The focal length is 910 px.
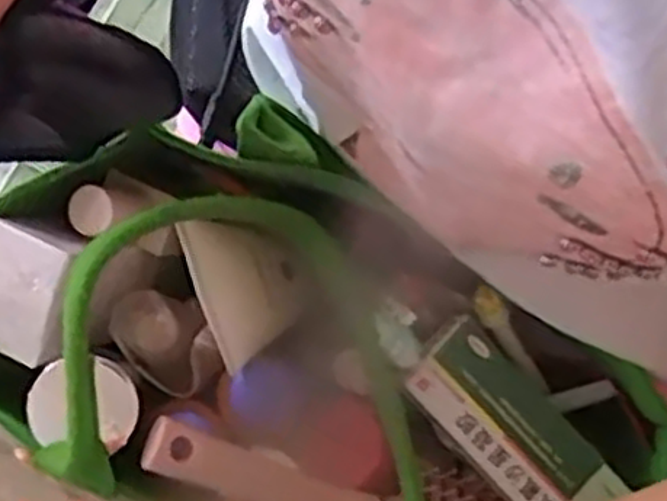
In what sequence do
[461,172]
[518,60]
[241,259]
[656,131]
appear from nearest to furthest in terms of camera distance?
[656,131], [518,60], [461,172], [241,259]

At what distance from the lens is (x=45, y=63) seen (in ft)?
1.114

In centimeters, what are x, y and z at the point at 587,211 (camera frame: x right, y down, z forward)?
(7.6, -1.2, 27.2)

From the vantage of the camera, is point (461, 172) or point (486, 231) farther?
point (486, 231)

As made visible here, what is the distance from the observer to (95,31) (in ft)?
1.148

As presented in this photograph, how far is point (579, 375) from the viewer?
475 millimetres

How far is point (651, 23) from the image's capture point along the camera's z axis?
22.3cm

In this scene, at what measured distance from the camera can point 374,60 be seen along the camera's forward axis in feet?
0.939

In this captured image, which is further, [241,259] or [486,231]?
[241,259]

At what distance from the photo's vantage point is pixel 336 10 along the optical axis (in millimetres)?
284

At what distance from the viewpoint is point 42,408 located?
0.397 metres

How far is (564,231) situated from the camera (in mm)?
290

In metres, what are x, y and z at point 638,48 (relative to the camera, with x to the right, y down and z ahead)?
(0.075, -0.050, 0.226)

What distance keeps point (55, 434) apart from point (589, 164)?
261 millimetres

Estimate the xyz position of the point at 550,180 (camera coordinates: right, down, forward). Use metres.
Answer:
(0.064, -0.020, 0.269)

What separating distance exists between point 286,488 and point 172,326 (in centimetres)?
9.7

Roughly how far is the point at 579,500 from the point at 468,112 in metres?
0.239

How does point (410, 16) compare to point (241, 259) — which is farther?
point (241, 259)

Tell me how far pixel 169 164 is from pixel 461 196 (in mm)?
267

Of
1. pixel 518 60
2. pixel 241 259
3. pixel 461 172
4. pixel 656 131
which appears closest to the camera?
pixel 656 131

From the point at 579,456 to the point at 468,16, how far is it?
0.255 metres

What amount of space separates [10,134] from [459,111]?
16.7 centimetres

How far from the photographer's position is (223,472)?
395mm
